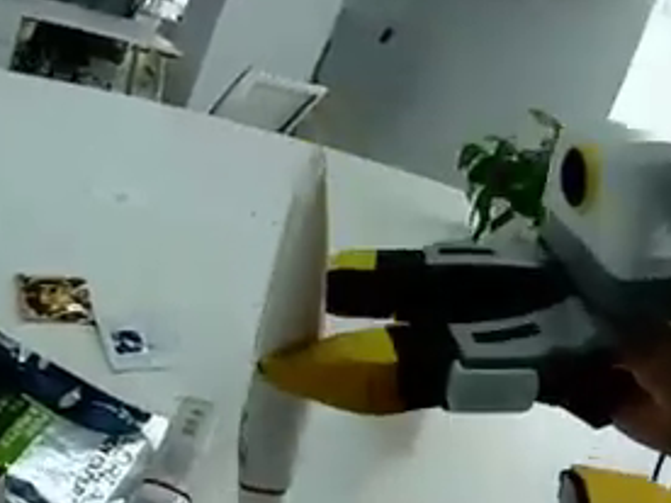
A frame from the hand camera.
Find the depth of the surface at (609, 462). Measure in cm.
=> 51.2 cm
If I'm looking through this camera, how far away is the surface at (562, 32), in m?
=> 2.517 m
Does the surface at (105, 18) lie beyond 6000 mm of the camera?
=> no
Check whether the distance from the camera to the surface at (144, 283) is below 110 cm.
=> yes
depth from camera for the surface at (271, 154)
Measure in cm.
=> 109.0 cm
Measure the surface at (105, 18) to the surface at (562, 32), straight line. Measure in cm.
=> 270.9 cm
